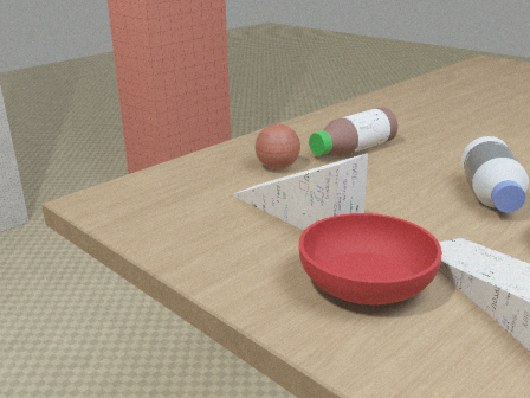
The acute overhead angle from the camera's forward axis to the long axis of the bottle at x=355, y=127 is 53°.
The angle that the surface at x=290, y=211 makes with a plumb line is 0°.
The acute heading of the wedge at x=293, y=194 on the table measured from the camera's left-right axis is 48°.
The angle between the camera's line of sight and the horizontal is 25°.
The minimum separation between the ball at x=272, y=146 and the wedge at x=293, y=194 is 1.4in.
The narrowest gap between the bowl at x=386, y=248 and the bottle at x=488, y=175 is 4.7in.
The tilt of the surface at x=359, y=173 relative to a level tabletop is 90°.
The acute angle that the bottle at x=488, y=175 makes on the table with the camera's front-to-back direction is 6°.
